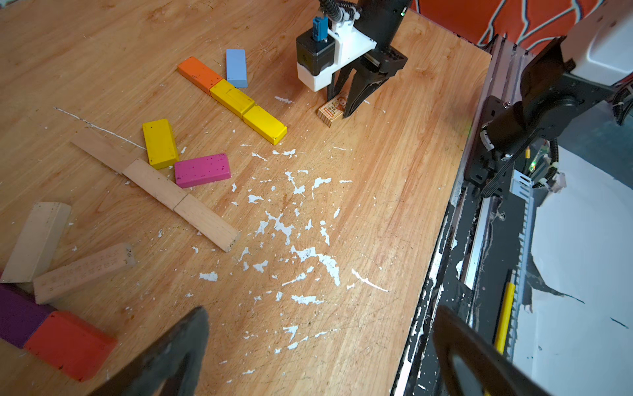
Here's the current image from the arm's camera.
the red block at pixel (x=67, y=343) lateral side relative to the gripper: left
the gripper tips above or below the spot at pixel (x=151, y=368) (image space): above
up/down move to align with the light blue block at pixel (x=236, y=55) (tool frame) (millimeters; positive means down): -109
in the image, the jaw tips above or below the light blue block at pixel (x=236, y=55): below
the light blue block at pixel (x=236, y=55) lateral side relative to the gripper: left
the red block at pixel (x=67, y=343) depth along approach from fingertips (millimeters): 57
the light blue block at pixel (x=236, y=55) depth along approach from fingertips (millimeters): 340
